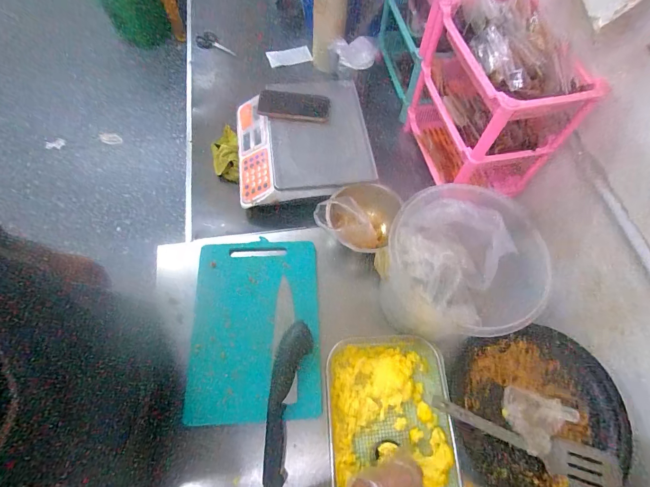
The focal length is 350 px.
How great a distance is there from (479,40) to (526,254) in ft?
1.345

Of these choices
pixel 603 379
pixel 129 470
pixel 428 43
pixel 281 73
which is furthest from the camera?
pixel 281 73

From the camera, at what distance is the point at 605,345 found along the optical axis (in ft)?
2.391

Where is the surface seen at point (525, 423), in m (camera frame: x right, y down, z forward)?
(0.360, 0.324, 0.622)

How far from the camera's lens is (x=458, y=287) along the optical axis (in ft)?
2.004

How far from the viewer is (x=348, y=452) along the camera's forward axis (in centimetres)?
60.9

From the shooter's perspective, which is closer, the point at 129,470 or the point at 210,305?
the point at 129,470

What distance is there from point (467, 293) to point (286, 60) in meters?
0.930

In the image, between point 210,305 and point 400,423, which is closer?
point 400,423

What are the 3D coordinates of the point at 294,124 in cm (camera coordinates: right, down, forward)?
(-7.4, -29.4, 85.5)

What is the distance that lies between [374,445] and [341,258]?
38.2 cm

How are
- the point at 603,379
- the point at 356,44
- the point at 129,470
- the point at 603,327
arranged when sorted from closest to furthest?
the point at 129,470 < the point at 603,379 < the point at 603,327 < the point at 356,44

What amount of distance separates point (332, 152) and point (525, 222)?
0.472m

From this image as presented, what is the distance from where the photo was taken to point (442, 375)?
25.25 inches

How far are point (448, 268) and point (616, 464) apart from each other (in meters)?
0.428

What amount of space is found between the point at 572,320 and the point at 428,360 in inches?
14.82

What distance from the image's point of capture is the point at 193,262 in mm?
763

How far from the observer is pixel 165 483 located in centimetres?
58.9

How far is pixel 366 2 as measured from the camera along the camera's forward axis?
100.9cm

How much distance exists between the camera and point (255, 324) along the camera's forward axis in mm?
727

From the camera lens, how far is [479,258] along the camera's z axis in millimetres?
607

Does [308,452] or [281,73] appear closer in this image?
[308,452]

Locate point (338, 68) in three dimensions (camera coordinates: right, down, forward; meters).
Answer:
(0.037, -0.467, 0.926)
